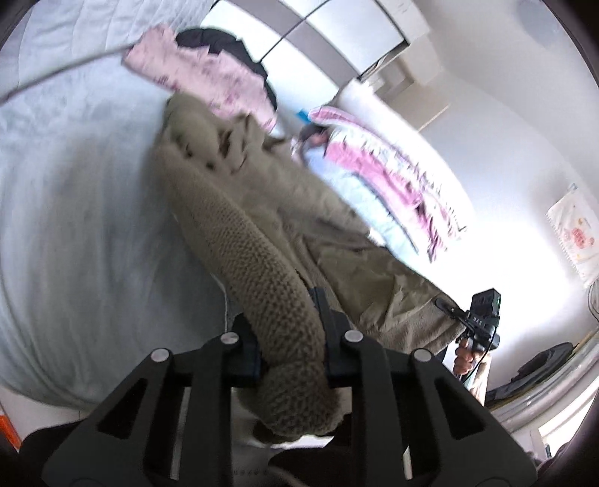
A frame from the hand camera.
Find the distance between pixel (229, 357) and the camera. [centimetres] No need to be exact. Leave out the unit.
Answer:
7
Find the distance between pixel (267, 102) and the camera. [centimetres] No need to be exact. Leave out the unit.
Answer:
76
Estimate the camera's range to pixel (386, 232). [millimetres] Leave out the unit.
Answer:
937
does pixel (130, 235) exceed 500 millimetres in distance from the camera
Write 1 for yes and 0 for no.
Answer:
0
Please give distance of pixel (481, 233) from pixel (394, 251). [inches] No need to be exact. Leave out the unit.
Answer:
64
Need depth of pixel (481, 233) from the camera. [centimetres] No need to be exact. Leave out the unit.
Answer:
171
